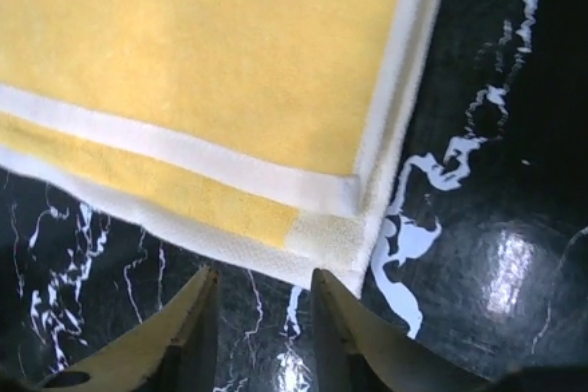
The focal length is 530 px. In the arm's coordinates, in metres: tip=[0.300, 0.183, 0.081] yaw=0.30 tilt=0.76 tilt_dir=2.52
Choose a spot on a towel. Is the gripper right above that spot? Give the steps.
Towel: pixel (194, 58)
Going straight down, the gripper lands at: (351, 218)
Gap right in the image ≈ -0.069 m
Gap up in the image ≈ 0.060 m
Image right, in the arm's axes = (cos(yaw), sin(yaw)) = (cos(0.30), sin(0.30)) = (0.955, 0.296)
Image up, in the arm's axes = (-sin(yaw), cos(yaw)) = (-0.296, 0.955)
Move = gap right × image right + gap up × image up = -0.069 × (0.955, 0.296) + 0.060 × (-0.296, 0.955) = (-0.084, 0.037) m
Goal = tip + move = (0.300, 0.183) + (-0.084, 0.037) = (0.216, 0.220) m
Length of the move = √((-0.084)² + 0.037²) = 0.092 m
Lined up (within 0.02 m)? 0.092 ≥ 0.02, so no
